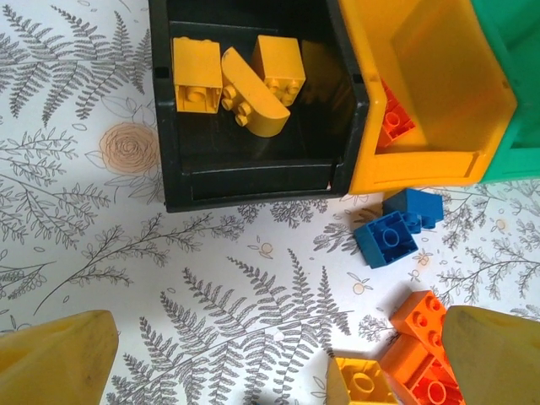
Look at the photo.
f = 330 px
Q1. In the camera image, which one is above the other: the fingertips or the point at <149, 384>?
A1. The fingertips.

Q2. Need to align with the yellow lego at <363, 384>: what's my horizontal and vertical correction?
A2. 5.3 cm to the right, 11.6 cm down.

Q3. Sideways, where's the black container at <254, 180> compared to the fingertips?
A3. 1.3 cm to the left.

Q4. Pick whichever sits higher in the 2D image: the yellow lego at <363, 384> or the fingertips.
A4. The fingertips.

